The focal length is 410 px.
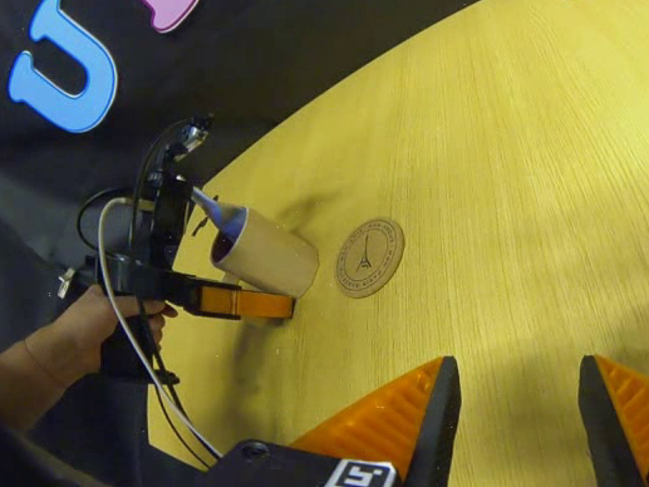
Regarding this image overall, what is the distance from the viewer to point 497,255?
27.4 cm

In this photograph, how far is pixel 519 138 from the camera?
1.008ft

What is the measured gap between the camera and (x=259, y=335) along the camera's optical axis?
486mm

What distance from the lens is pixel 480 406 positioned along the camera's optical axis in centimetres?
23.3

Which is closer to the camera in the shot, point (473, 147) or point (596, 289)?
point (596, 289)

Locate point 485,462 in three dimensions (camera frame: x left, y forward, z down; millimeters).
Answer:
(-82, 212, 164)

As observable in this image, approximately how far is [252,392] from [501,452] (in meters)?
0.314

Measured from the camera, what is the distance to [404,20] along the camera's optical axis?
57.0cm

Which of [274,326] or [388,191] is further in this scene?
[274,326]

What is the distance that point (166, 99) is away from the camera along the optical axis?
0.753 metres

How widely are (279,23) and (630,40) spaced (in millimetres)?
543

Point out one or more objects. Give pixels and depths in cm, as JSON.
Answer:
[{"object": "cup", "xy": [268, 251], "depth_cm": 41.9}, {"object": "coaster", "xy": [369, 257], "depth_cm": 38.8}]

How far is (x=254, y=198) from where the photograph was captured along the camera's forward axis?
0.702 meters

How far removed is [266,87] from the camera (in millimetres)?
731

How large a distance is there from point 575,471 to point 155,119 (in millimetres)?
928

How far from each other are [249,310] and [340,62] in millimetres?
519

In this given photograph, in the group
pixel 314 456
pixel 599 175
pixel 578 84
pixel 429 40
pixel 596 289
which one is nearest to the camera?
pixel 314 456

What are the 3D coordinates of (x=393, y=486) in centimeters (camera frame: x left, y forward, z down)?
(-0.8, 7.7, 6.3)
